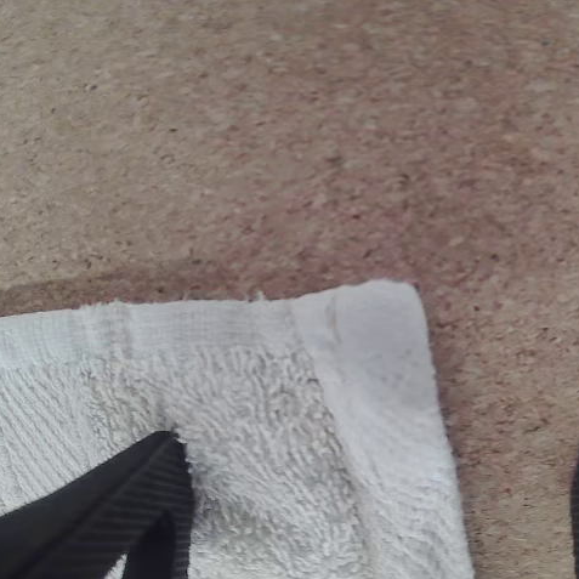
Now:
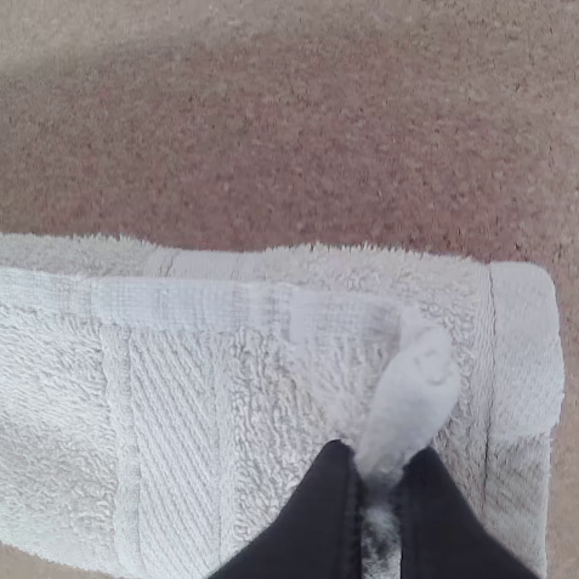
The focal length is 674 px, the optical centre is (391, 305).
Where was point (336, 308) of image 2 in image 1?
moved
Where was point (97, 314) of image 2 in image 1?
out of view
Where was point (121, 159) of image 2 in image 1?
out of view
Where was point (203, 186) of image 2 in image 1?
out of view
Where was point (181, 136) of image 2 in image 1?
out of view
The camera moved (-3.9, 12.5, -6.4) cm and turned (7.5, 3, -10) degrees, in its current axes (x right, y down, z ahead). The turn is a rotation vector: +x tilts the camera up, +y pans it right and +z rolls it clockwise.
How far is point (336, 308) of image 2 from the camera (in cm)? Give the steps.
Match in image 1: it moved, so can't triangulate
Depth by eye ≈ 13.0 cm
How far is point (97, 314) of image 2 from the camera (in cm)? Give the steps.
Match in image 1: out of view, so can't triangulate
Depth by eye ≈ 13.4 cm
